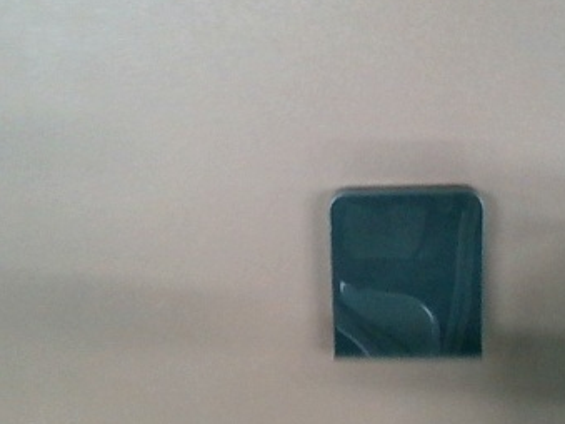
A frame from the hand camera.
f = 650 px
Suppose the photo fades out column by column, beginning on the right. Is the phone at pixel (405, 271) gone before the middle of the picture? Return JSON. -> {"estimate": "yes"}
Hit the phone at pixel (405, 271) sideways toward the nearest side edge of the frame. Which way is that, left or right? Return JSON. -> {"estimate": "right"}
